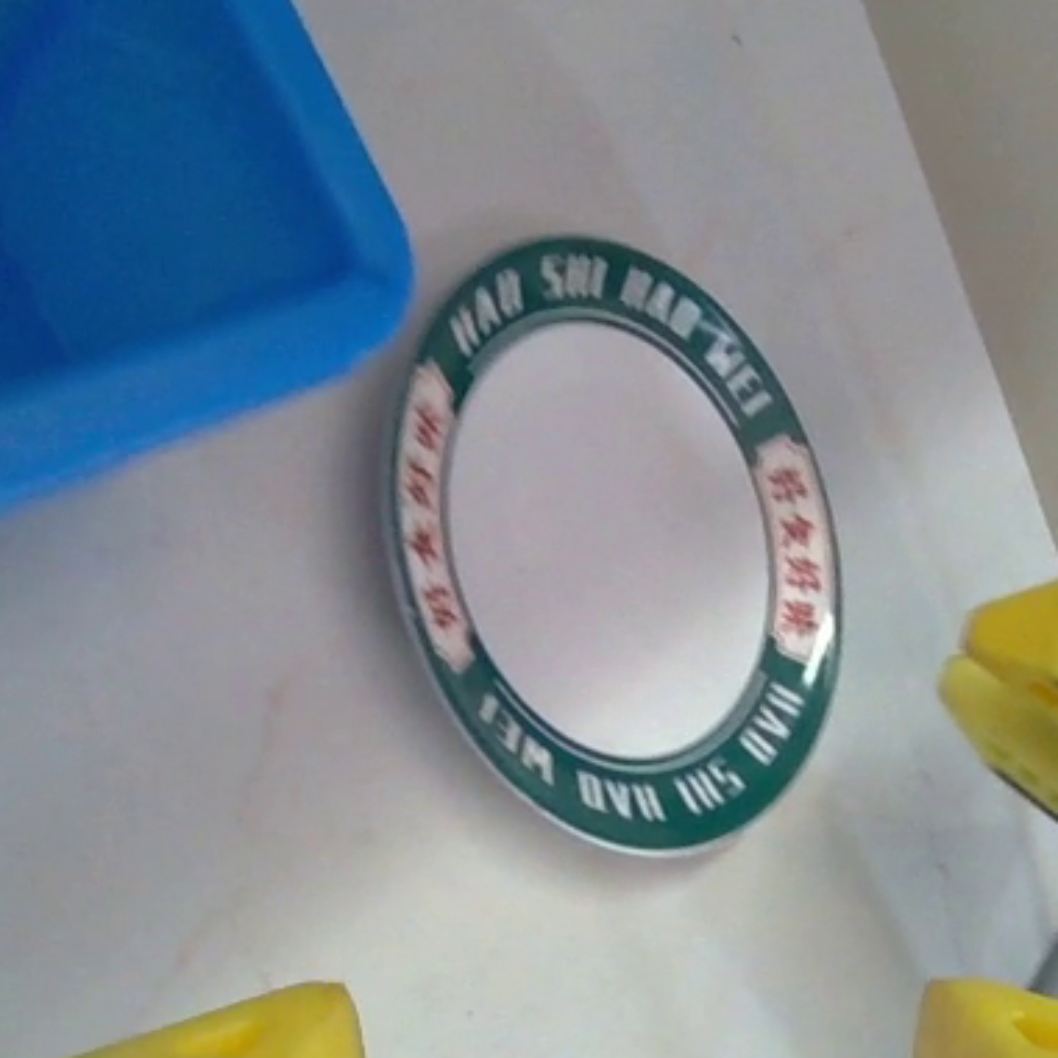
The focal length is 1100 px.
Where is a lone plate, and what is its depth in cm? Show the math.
Location: (619, 547)
Opposite edges: (502, 253), (725, 835)
Size in pixels = √((725 − 502)² + (835 − 253)²) = 623 px
Real size ≈ 17.7 cm
Depth = focal length × real size / size in pixels = 1100 × 17.7 / 623 = 31.3 cm
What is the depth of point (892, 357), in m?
0.47
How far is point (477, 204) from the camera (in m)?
0.32
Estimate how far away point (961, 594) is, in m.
0.48
